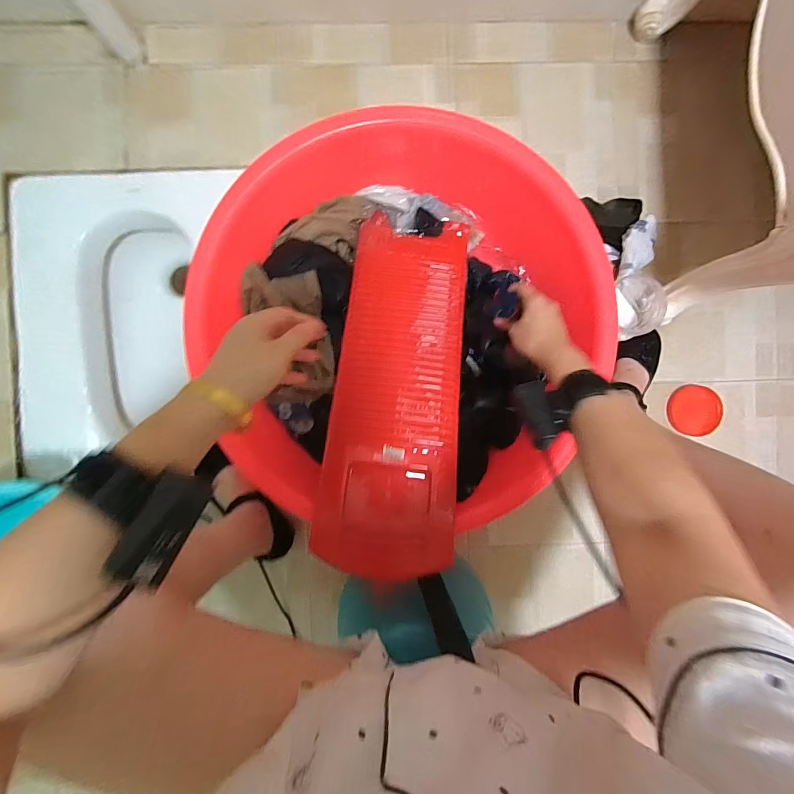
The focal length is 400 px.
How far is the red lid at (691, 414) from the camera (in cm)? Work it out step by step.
Edges: (665, 411), (724, 411)
Actual size ≈ 10.9 cm
Apparent size = 724 − 665 = 59 px
Distance = focal length × actual size ÷ apparent size = 400 × 10.9 ÷ 59 = 73.9 cm
